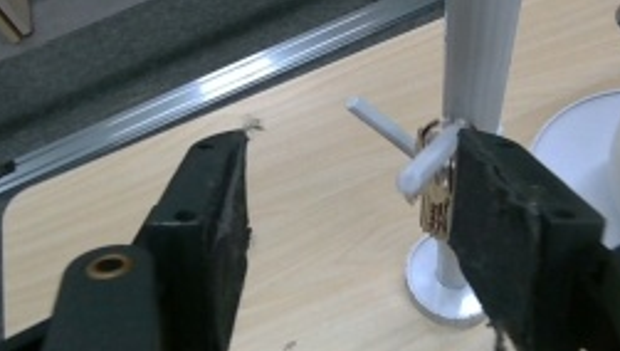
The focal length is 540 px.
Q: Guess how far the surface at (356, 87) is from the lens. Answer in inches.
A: 17.6
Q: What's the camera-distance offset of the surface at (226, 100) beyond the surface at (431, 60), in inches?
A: 34.0
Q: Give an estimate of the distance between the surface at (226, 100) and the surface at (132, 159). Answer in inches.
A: 34.8
